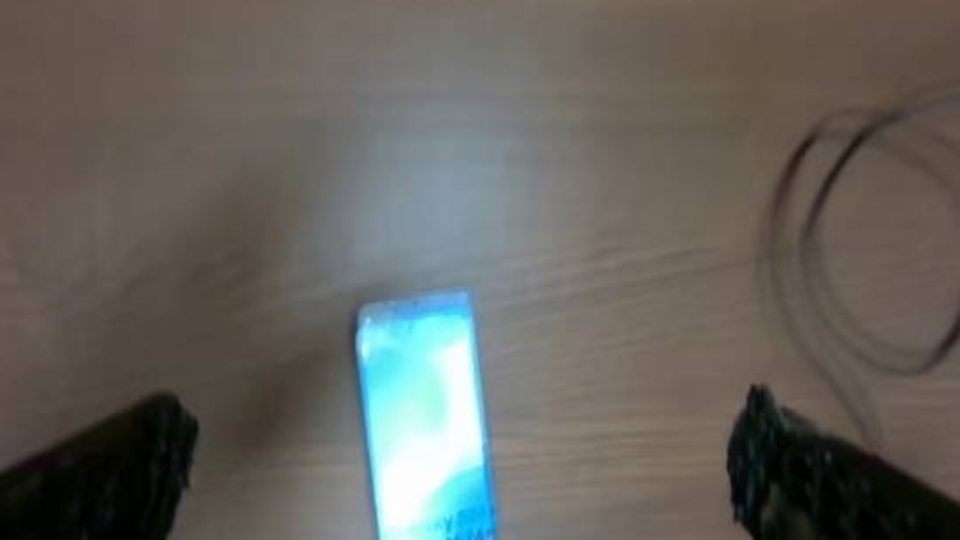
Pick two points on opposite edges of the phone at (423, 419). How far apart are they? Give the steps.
Physical size ≈ 7.4 cm
Edges: (366, 426), (483, 412)
Size in the image = √((483 − 366)² + (426 − 412)²) = 118 px
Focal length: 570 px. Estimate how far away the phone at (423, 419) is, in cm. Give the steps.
Distance = focal length × physical size ÷ size in the image = 570 × 7.4 ÷ 118 = 35.7 cm
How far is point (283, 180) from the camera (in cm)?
35.4
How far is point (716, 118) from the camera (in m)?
0.43
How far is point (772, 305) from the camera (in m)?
0.43
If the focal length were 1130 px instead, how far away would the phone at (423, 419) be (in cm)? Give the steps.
Distance = focal length × physical size ÷ size in the image = 1130 × 7.4 ÷ 118 = 70.9 cm
